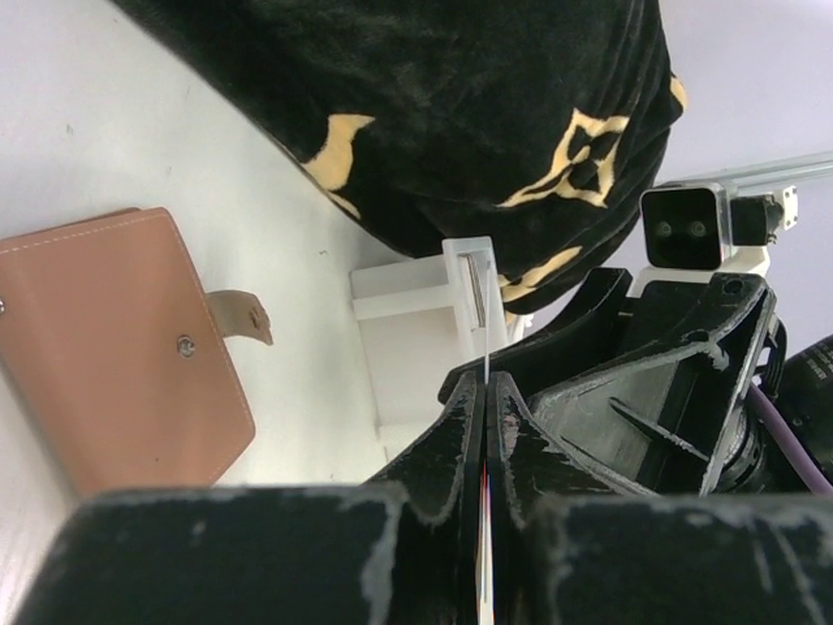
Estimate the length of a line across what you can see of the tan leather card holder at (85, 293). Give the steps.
Real span: about 7.2 cm
Edges: (22, 394), (209, 312)
Span in the image = sqrt((209 - 22)^2 + (394 - 312)^2) = 204 px
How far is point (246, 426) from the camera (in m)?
0.241
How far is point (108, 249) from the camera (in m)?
0.185
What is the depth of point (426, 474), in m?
0.081
